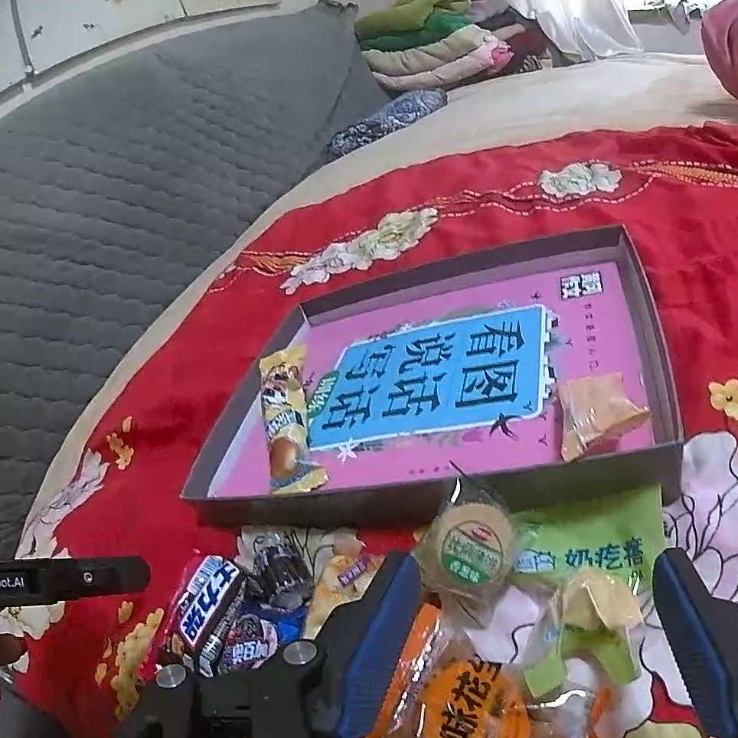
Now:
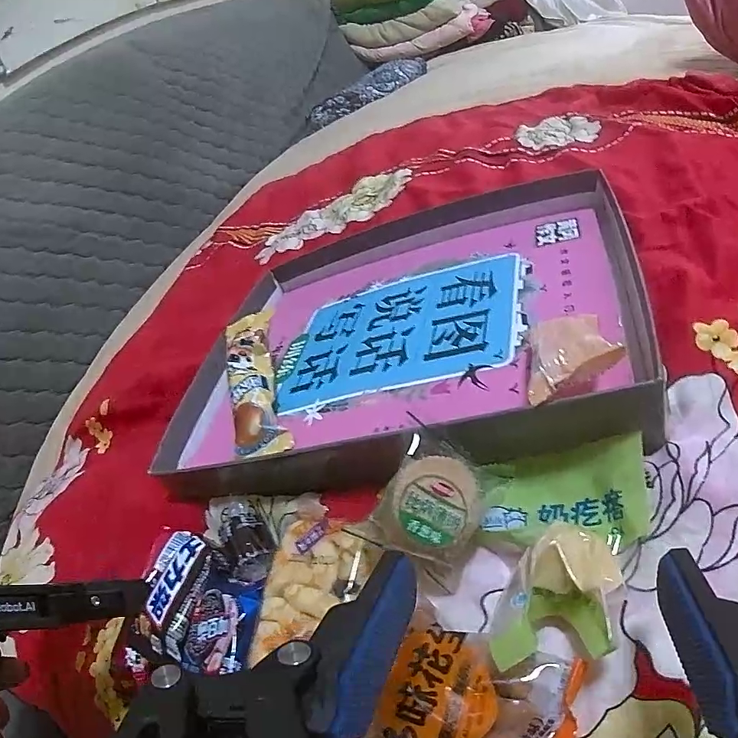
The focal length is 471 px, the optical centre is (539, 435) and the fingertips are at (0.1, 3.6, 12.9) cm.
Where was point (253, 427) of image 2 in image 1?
[289, 462]
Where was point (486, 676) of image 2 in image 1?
[520, 701]
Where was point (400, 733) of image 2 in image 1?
out of view
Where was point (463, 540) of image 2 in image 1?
[499, 580]
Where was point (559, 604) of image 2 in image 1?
[586, 639]
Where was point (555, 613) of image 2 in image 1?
[581, 647]
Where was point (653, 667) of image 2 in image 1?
[667, 695]
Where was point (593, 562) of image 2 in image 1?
[617, 602]
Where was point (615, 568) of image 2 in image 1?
[635, 607]
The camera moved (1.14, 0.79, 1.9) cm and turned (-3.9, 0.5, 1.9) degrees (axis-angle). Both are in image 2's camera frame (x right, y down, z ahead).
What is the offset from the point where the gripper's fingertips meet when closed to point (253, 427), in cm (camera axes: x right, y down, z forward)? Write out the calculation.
Match in image 1: (289, 462)
Lens distortion: too large to triangulate
Depth ~ 22.9 cm
Right of the camera ~ -16.0 cm
Down from the camera ~ -0.5 cm
Offset = (right, down, depth) - fingertips = (-16.0, -0.5, 22.9) - (0.1, 3.6, 12.9) = (-16.1, -4.1, 10.0) cm
If I closed now, would that point be between the fingertips? no
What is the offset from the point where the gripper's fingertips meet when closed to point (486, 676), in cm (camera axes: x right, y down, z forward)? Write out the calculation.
Match in image 1: (520, 701)
Lens distortion: too large to triangulate
Depth ~ 13.4 cm
Right of the camera ~ -1.7 cm
Down from the camera ~ 7.6 cm
Offset = (right, down, depth) - fingertips = (-1.7, 7.6, 13.4) - (0.1, 3.6, 12.9) = (-1.8, 4.0, 0.5) cm
If I closed now, would that point be between the fingertips? no
